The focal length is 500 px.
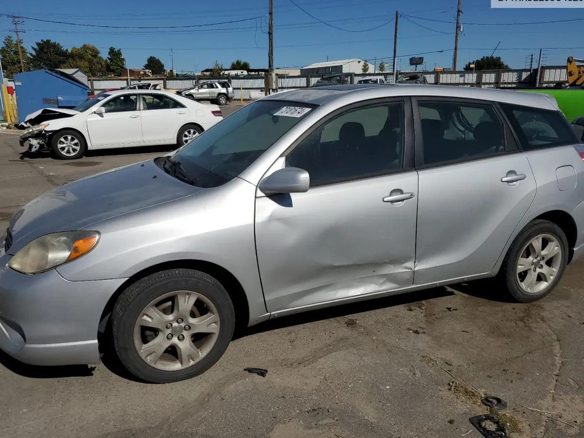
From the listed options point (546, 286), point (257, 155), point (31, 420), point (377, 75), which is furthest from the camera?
point (377, 75)

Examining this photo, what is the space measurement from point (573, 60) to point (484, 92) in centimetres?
796

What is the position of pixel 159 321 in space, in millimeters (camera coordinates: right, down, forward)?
(-754, 586, 2830)

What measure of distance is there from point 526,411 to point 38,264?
2.81 metres

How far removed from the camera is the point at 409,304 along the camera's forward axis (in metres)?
4.12

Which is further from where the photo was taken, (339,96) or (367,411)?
(339,96)

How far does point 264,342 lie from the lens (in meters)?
3.49

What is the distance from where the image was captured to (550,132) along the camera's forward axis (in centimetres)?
407

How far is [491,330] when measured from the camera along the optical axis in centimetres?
371

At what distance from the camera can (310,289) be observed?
3.23m

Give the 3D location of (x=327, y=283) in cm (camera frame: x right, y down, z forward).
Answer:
(23, 43, 327)

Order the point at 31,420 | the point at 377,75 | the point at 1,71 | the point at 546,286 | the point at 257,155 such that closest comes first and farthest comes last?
the point at 31,420, the point at 257,155, the point at 546,286, the point at 1,71, the point at 377,75

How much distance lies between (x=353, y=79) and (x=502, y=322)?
28.5 metres

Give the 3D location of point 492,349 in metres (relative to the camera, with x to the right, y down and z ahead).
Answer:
(1.39, 0.90, 3.45)

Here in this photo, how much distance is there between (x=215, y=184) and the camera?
10.2 ft

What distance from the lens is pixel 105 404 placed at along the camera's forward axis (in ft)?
9.17

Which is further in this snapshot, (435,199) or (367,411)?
(435,199)

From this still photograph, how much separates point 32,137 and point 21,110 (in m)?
8.66

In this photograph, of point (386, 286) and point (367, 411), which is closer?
point (367, 411)

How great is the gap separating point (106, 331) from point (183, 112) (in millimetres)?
10263

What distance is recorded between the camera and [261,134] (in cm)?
353

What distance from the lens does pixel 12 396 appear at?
112 inches

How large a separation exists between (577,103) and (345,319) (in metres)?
6.55
